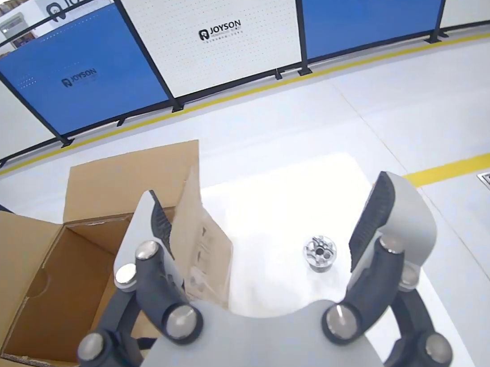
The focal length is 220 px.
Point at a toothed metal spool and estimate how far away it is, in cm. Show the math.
Location: (320, 251)
Endpoints: (309, 265), (332, 241)
Size in pixels = √((332 - 309)² + (265 - 241)²) = 33 px
Real size ≈ 5.7 cm
Distance from the camera = focal length · real size / size in pixels = 220 · 5.7 / 33 = 38.0 cm
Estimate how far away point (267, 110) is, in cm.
196.8
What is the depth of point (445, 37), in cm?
225.4
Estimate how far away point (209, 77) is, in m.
2.29
